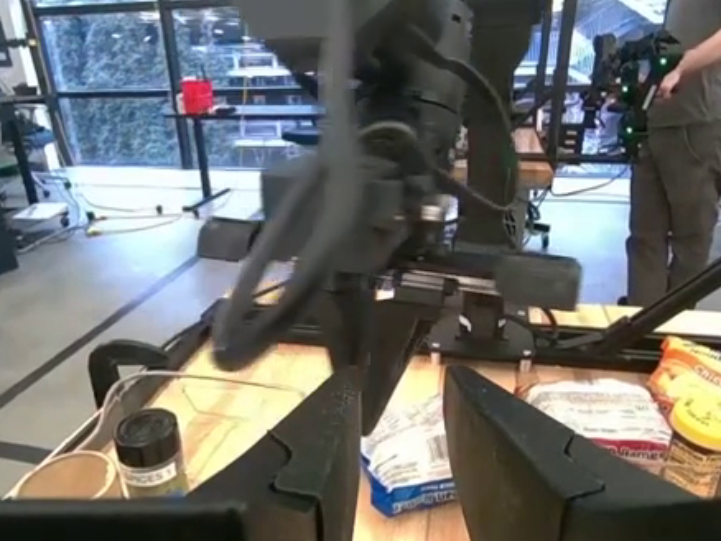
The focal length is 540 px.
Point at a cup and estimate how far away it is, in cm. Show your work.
Position in the image: (78, 476)
Endpoints: (28, 475), (117, 475)
Size in the image = 117 - 28 = 89 px
Real size: about 5.5 cm
Distance from the camera = focal length * real size / size in the image = 540 * 5.5 / 89 = 33.4 cm
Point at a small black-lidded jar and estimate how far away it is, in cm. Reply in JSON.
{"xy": [147, 431], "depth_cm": 37.6}
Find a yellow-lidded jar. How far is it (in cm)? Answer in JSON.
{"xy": [710, 423], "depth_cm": 37.2}
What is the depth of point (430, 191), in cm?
22.3
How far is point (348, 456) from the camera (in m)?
0.077
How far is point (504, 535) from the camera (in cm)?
7.5
